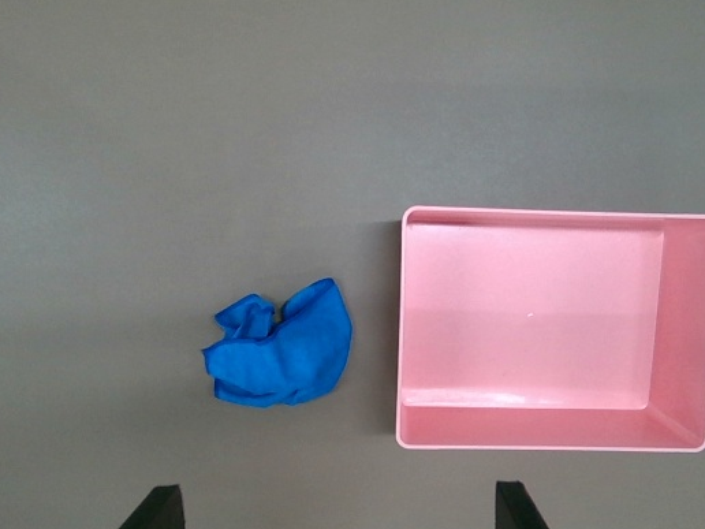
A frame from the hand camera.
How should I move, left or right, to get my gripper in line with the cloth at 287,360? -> left
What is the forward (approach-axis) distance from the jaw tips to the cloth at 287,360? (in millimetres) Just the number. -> 415
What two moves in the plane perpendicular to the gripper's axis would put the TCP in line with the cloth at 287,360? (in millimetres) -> left 81, down 54
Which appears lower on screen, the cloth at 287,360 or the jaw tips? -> the jaw tips
